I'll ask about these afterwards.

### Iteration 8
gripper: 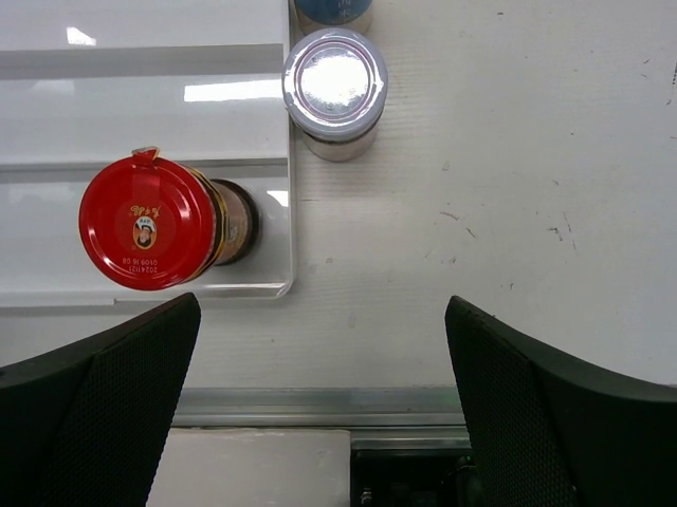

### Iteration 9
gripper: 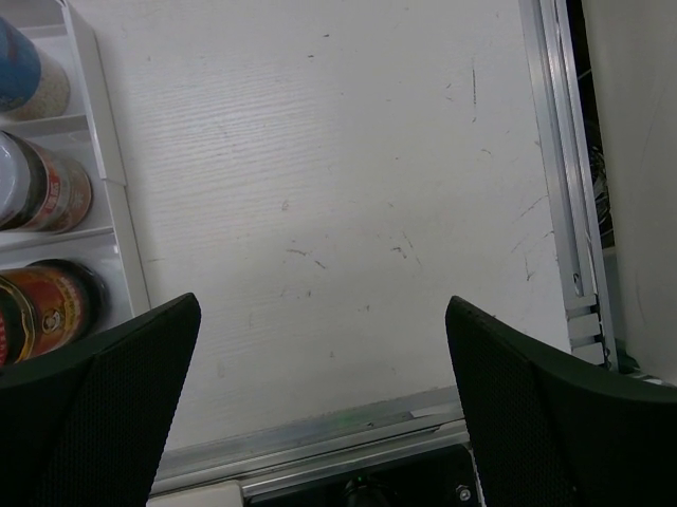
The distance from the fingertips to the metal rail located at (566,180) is 13.8 inches.
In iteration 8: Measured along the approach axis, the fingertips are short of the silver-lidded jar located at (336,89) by 5.6 inches.

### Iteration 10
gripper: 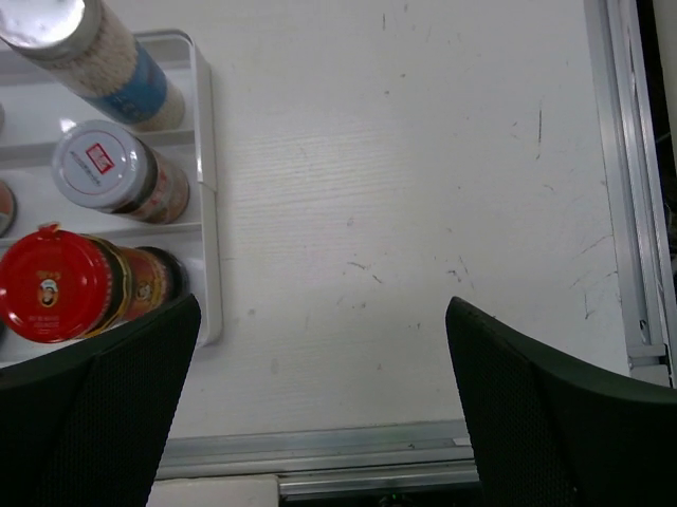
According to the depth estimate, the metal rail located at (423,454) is 14.6 inches from the camera.
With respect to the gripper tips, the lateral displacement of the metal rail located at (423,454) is 3.3 inches right.
